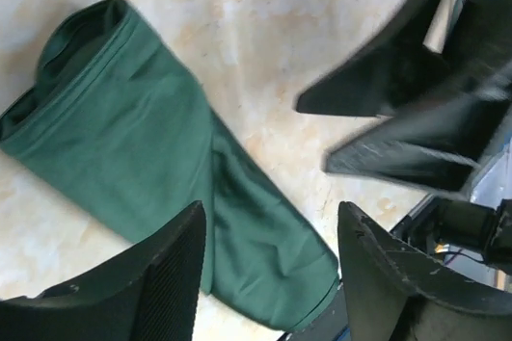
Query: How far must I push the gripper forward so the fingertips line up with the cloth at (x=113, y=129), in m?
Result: 0.061
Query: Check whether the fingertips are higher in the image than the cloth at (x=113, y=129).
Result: no
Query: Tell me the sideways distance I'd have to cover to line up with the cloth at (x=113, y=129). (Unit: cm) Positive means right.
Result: -7.8
